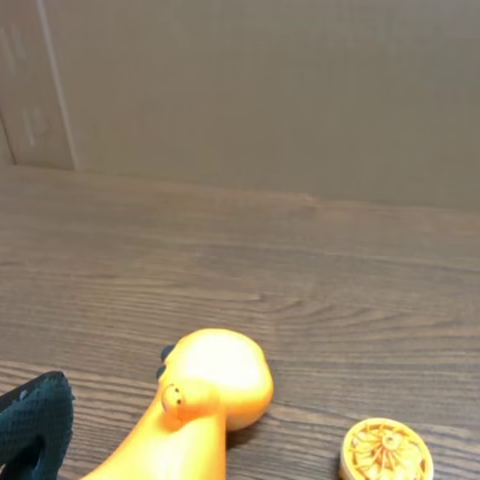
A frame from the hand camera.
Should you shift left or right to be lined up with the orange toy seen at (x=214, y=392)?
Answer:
That's left.
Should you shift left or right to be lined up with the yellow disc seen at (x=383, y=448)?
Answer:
That's right.
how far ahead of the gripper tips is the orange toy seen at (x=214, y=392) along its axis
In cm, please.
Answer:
About 10 cm along the axis.
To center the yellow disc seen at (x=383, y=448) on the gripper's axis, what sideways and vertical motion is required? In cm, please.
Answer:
It's 6 cm to the right and 14 cm down in the gripper's frame.
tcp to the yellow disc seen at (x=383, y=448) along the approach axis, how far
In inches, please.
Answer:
About 4 in, forward only.
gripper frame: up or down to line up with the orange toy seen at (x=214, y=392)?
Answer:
In the gripper's frame, the vertical direction toward the orange toy seen at (x=214, y=392) is down.
